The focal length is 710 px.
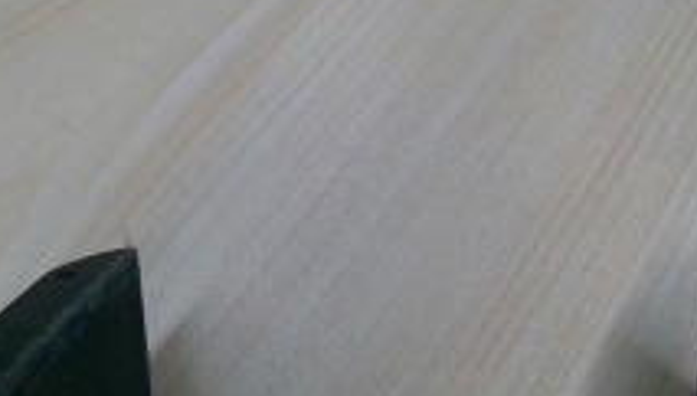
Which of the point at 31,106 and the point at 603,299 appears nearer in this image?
the point at 603,299

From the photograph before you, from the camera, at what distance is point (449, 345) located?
0.344 ft

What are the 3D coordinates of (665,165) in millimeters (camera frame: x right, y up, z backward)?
(54, 5, -119)

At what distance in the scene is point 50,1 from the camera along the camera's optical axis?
0.460 feet

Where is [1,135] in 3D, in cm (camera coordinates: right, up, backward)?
(-6.0, 1.1, -12.5)

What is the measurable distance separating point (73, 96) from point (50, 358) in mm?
73

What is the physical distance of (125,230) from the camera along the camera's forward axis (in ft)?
0.378

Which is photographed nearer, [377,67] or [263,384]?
[263,384]

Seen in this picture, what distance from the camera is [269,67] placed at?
13.1cm

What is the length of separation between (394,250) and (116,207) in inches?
1.81

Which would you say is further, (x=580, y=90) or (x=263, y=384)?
(x=580, y=90)

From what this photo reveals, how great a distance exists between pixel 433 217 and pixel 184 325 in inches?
1.68

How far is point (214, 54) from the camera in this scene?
133 millimetres

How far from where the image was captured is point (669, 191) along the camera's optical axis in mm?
117

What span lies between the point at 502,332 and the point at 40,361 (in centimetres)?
6.6

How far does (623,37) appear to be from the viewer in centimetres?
13.3

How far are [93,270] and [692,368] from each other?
84mm

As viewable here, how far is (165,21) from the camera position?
13.7 centimetres

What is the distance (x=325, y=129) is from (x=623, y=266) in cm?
5.4

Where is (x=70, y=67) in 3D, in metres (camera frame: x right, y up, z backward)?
(-0.051, 0.024, -0.132)

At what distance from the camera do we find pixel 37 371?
0.065 m
